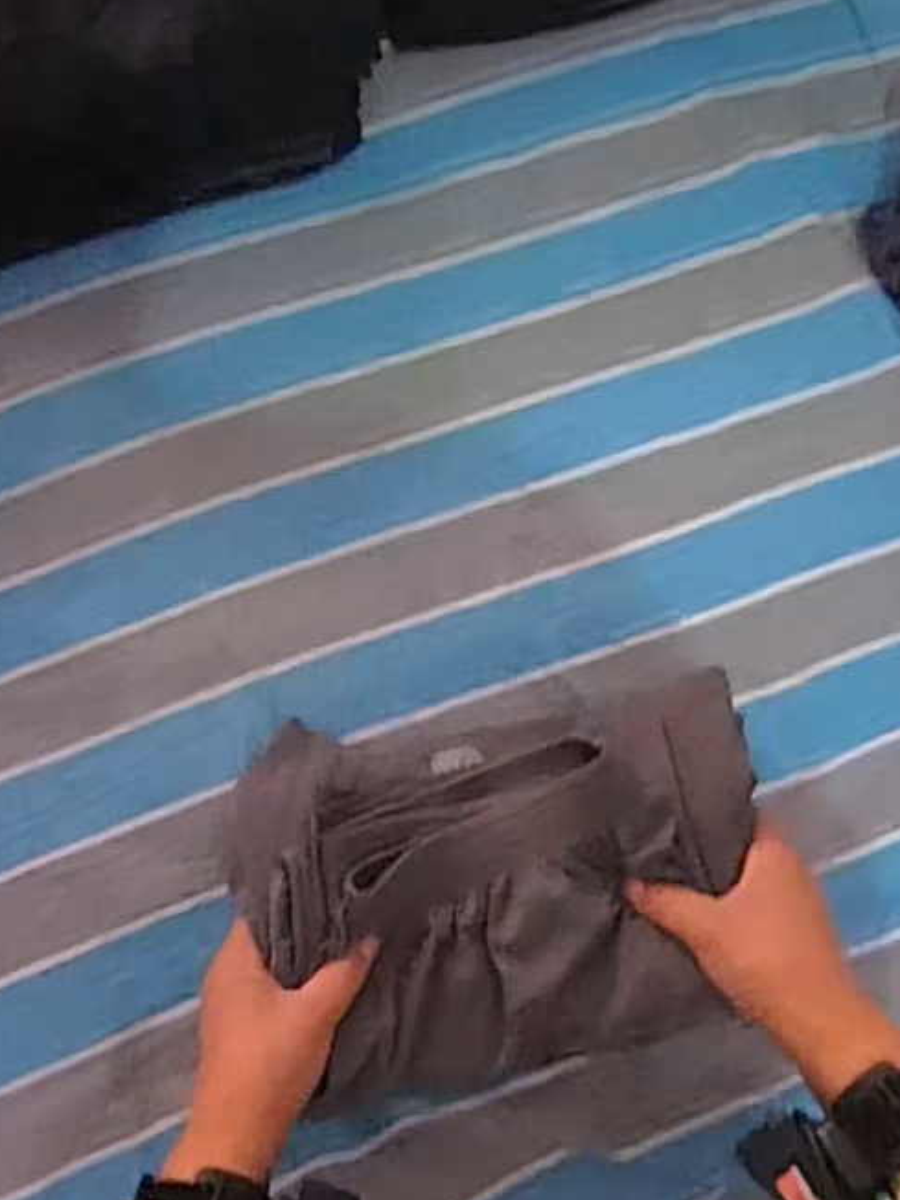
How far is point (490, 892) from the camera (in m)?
0.528
